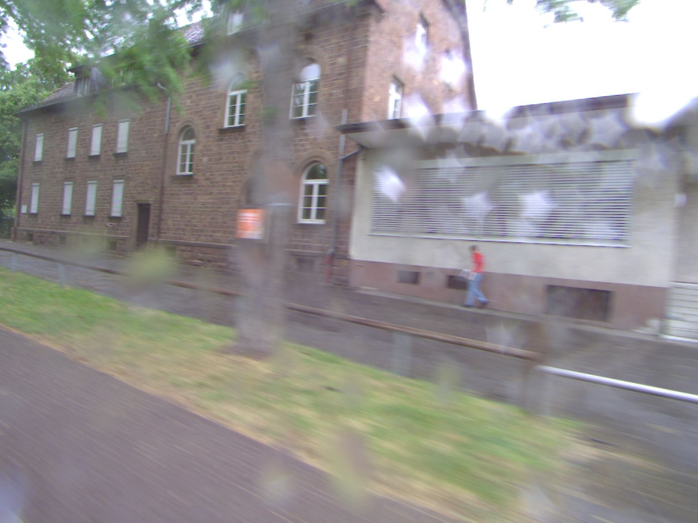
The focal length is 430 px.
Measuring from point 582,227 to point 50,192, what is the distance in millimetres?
29769

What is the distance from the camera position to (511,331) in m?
9.00

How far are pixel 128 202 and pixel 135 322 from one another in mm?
18636

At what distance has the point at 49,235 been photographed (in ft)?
88.8

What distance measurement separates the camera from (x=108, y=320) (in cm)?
631

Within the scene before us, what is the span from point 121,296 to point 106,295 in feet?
0.88

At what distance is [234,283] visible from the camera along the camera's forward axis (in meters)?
13.2

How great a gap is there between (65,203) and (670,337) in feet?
98.3

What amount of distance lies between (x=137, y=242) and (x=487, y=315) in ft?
60.7

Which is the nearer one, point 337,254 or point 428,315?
point 428,315

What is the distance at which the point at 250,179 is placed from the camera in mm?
17839

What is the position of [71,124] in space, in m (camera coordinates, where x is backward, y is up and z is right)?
(-26.48, 7.87, -16.55)

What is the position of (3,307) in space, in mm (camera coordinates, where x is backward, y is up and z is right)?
(-6775, -682, -5295)

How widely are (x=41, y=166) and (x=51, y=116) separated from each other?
3142 mm

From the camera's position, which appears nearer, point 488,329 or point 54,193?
point 488,329

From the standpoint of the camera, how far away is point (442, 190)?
13183 millimetres

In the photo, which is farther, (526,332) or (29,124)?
(29,124)

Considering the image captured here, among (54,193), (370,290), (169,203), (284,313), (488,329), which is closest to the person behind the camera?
(284,313)

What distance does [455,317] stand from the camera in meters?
10.2

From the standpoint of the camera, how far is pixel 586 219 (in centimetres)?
1098

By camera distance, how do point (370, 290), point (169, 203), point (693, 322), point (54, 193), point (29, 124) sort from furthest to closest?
point (29, 124), point (54, 193), point (169, 203), point (370, 290), point (693, 322)

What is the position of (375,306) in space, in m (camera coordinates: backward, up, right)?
(-10.70, -1.09, 0.67)

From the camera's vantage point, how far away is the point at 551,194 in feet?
37.6
